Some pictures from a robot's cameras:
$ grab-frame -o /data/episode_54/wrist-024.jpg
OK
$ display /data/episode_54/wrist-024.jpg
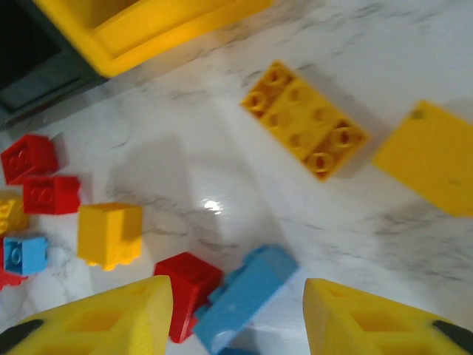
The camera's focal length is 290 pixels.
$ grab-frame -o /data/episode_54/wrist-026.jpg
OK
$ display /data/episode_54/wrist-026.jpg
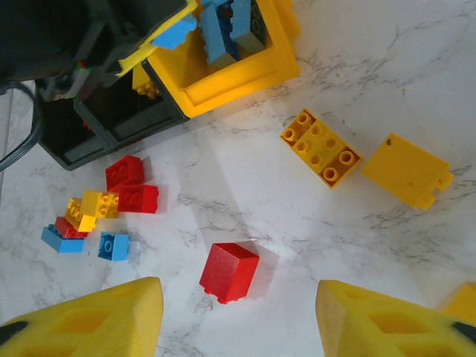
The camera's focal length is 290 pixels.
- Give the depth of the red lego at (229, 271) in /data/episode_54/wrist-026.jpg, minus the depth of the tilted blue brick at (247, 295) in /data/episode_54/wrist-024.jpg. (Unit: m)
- 0.088 metres
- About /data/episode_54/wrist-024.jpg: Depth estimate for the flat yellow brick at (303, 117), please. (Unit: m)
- 0.146 metres
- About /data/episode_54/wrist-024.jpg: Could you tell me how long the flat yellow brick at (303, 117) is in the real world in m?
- 0.062 metres
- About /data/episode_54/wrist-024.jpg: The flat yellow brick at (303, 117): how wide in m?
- 0.030 metres
